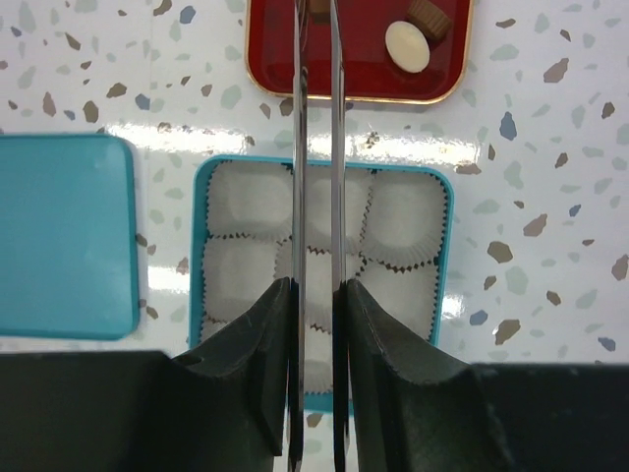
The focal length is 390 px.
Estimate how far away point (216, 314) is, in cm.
31.8
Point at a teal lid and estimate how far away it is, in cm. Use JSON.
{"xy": [69, 260], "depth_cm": 35.4}
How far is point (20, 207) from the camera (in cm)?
35.4
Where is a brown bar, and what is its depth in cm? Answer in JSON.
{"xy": [425, 15], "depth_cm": 27.8}
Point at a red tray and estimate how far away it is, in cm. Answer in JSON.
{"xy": [374, 79], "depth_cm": 30.6}
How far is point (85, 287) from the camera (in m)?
0.354
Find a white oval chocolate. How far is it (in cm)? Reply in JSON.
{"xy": [407, 44], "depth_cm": 28.3}
